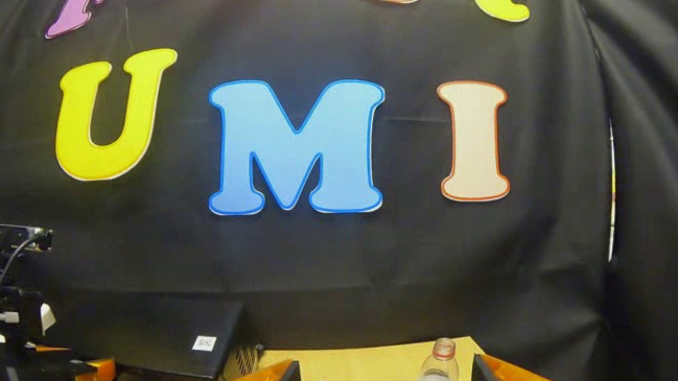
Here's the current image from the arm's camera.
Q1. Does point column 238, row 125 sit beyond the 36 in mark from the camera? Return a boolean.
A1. false

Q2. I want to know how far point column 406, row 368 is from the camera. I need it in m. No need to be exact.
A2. The depth is 0.58 m.

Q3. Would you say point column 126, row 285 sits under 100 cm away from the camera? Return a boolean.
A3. true

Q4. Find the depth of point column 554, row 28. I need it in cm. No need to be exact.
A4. It's roughly 66 cm from the lens.

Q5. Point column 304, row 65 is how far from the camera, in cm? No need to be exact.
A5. I'd say 61 cm.

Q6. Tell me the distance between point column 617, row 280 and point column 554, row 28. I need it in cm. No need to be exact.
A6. 78 cm or so.

